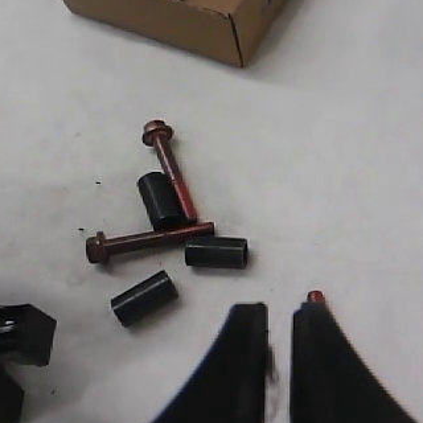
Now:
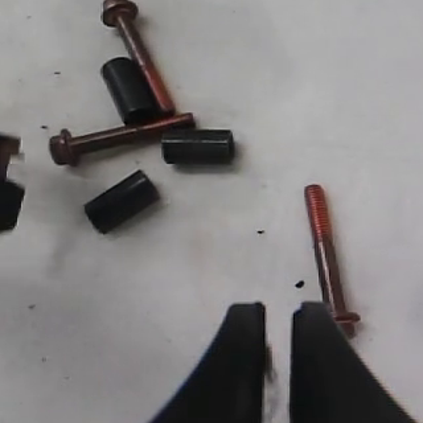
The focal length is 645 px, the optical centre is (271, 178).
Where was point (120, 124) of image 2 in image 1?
[150, 230]
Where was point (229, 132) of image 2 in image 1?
[244, 241]
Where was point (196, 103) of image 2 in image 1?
[217, 214]
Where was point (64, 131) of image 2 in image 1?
[99, 233]
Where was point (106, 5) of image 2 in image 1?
[147, 128]
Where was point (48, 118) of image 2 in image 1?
[86, 221]
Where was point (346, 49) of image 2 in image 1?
[349, 175]
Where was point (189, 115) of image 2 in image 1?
[210, 224]
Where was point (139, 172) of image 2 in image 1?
[162, 272]
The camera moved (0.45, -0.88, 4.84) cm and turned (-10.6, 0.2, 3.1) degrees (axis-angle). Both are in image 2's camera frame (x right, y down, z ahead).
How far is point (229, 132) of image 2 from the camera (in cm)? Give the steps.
Match in image 1: (244, 241)
Lens distortion: small
With the camera's turn undone = (244, 241) rotated by (10.6, -0.2, -3.1) degrees = (242, 123)
Parallax in x = 242 − 229 = 13 px
Pixels from centre = 242 − 271 = -29 px
Depth = (focal length × move right − pixels from centre × move ahead) ÷ parallax = (645 × 0.45 − (-29) × 4.84) ÷ 13 = (290.25 − (-140.36)) ÷ 13 = 430.61 ÷ 13 = 33.1 cm
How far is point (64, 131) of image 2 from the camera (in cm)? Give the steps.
Match in image 1: (99, 233)
Lens distortion: small
With the camera's turn undone = (99, 233) rotated by (10.6, -0.2, -3.1) degrees = (97, 123)
Parallax in x = 97 − 64 = 33 px
Pixels from centre = 97 − 271 = -174 px
Depth = (focal length × move right − pixels from centre × move ahead) ÷ parallax = (645 × 0.45 − (-174) × 4.84) ÷ 33 = (290.25 − (-842.16)) ÷ 33 = 1132.41 ÷ 33 = 34.3 cm
